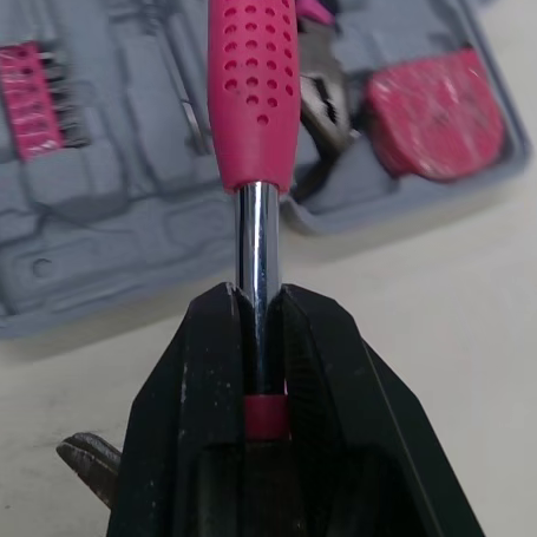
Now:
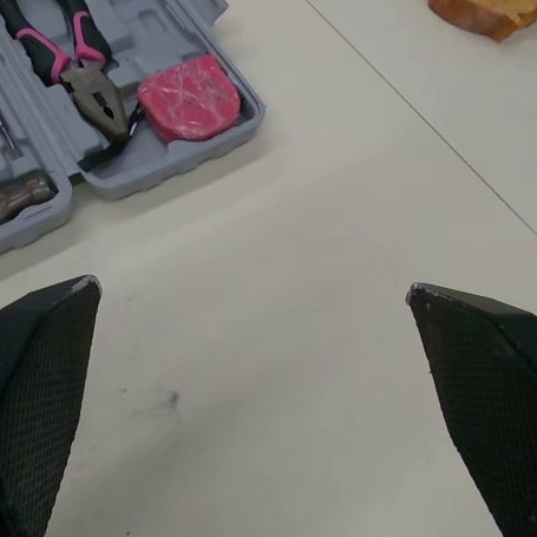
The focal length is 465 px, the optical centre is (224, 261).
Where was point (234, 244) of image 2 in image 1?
[450, 330]
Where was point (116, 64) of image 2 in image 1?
[339, 32]
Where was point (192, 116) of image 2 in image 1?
[442, 145]
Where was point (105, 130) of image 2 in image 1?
[322, 139]
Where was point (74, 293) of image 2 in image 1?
on the gripper
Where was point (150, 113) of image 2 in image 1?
[385, 127]
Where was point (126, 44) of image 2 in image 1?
[358, 3]
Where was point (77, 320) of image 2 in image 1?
on the gripper
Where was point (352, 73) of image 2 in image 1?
out of view
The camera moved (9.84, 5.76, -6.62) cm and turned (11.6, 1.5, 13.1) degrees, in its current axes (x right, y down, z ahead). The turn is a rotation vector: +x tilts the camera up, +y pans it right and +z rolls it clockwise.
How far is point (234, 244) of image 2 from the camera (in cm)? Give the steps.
Match in image 1: (450, 330)
Lens distortion: small
With the camera's turn undone = (450, 330) rotated by (-11.6, -1.5, -13.1) degrees = (465, 374)
Parallax in x = 465 - 234 = 231 px
Pixels from centre = 465 - 224 = 241 px
Depth = (focal length * move right - pixels from centre * move ahead) / parallax = (465 * 9.84 - 241 * (-6.62)) / 231 = (4575.6 - (-1595.42)) / 231 = 6171.02 / 231 = 26.7 cm
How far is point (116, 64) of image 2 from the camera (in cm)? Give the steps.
Match in image 1: (339, 32)
Lens distortion: small
With the camera's turn undone = (339, 32) rotated by (-11.6, -1.5, -13.1) degrees = (278, 123)
Parallax in x = 278 - 116 = 162 px
Pixels from centre = 278 - 224 = 54 px
Depth = (focal length * move right - pixels from centre * move ahead) / parallax = (465 * 9.84 - 54 * (-6.62)) / 162 = (4575.6 - (-357.48)) / 162 = 4933.08 / 162 = 30.5 cm
